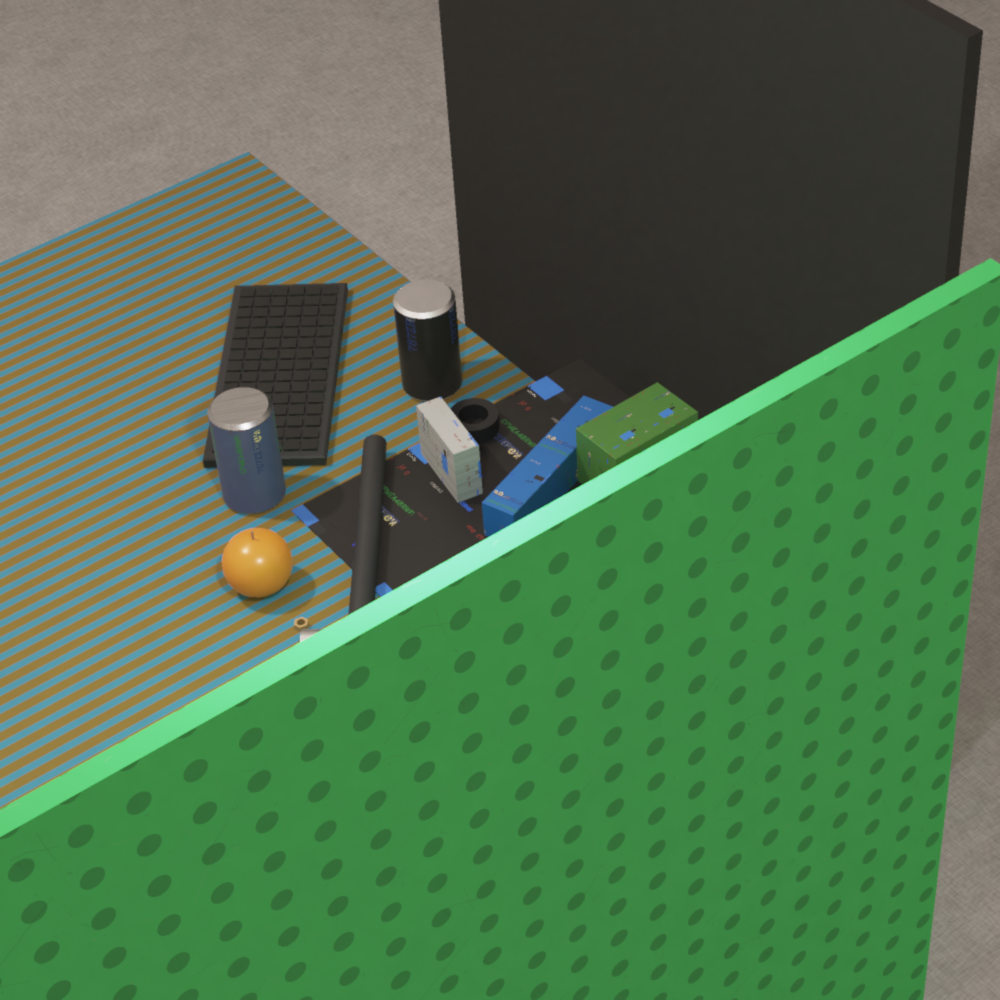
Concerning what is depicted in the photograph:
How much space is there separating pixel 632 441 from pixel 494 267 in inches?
34.77

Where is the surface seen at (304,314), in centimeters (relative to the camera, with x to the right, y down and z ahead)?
(-22.0, -20.9, 261.2)

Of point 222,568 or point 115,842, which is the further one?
point 222,568

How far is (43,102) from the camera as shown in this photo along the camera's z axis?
433.8 centimetres

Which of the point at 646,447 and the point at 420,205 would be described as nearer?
the point at 646,447

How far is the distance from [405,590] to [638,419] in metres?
0.814

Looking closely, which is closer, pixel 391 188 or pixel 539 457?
pixel 539 457

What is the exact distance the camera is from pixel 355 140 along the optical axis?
4.189 metres

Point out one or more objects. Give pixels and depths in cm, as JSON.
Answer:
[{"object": "keyboard", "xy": [287, 361], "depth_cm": 255.2}, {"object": "box", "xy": [449, 449], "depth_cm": 235.2}]

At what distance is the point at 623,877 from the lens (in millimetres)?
1943

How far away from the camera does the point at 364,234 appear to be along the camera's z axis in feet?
13.044

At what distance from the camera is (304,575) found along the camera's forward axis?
7.634ft

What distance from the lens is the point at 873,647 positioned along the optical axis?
199.6 cm

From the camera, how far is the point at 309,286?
2.650 metres

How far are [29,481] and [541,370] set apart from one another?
93.6 cm

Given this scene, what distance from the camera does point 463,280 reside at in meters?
3.263

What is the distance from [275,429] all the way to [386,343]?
0.280 metres

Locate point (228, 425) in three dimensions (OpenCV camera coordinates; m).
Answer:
(-0.271, -0.074, 2.317)
